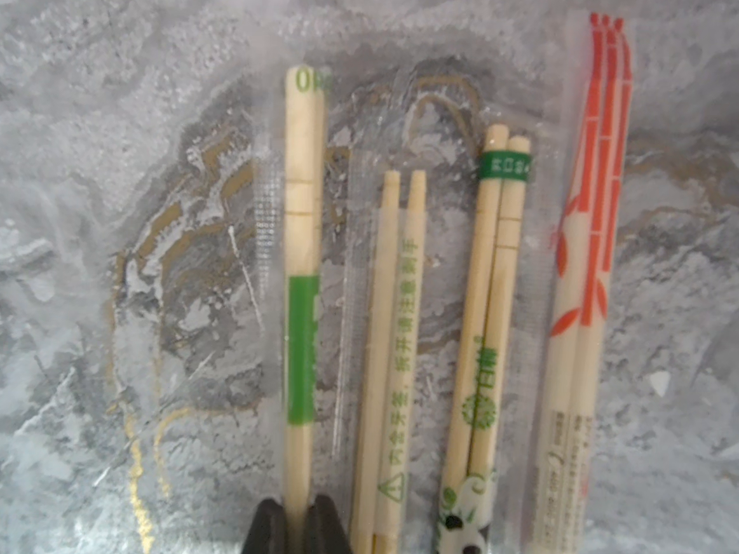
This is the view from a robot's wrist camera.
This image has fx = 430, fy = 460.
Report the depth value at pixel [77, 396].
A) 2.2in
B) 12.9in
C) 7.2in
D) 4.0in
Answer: D
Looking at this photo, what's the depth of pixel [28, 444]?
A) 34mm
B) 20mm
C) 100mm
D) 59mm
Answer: C
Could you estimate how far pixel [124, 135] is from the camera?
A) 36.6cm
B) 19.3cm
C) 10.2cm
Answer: C
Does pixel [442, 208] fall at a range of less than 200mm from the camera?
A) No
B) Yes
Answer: B
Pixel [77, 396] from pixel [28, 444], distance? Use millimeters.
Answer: 18mm.
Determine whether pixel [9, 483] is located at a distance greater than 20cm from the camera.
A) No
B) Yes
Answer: A
